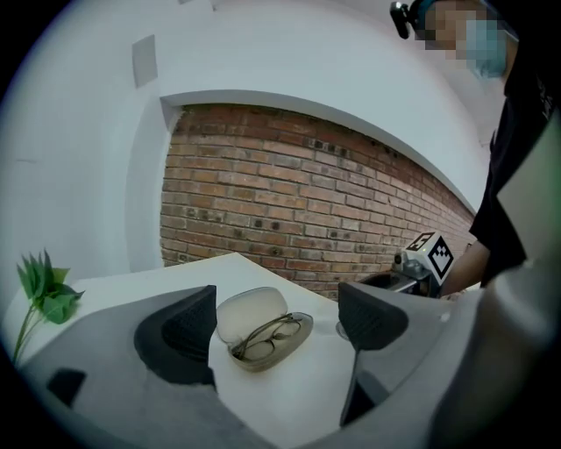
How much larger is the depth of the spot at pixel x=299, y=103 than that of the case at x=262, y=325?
23.1 cm
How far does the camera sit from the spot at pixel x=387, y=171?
61.7 cm
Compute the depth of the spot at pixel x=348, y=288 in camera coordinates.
7.0 cm
